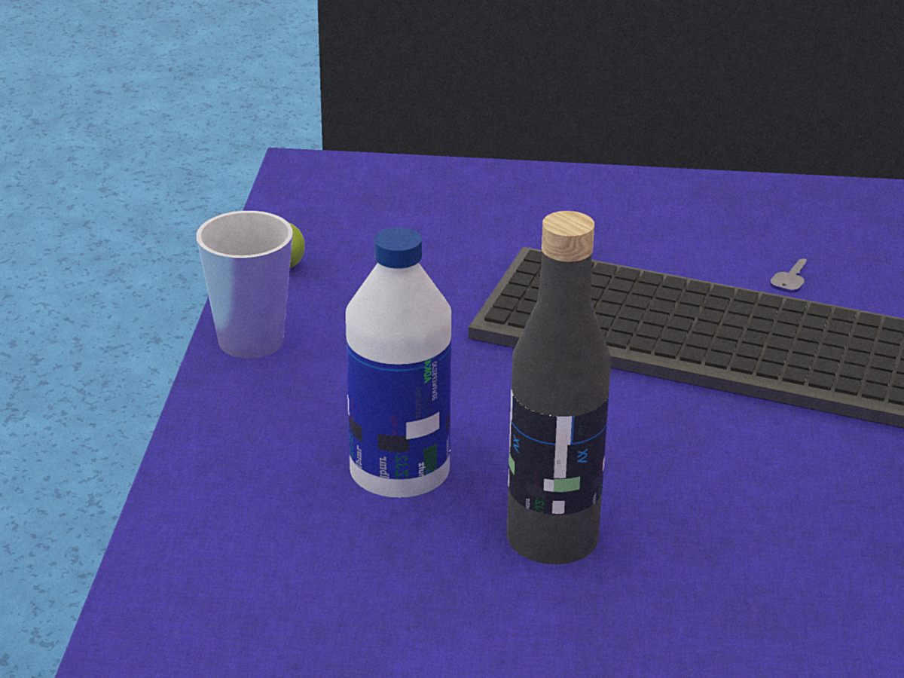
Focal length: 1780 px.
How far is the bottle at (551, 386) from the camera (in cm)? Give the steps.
Actual span ≈ 5.9 cm
Endpoints: (512, 385), (609, 389)
Span in the image = √((609 - 512)² + (389 - 385)²) = 97 px
Depth = focal length × actual span / span in the image = 1780 × 5.9 / 97 = 108.3 cm
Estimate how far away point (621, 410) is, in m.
1.278
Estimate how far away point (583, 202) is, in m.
1.543
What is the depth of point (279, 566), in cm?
112.9
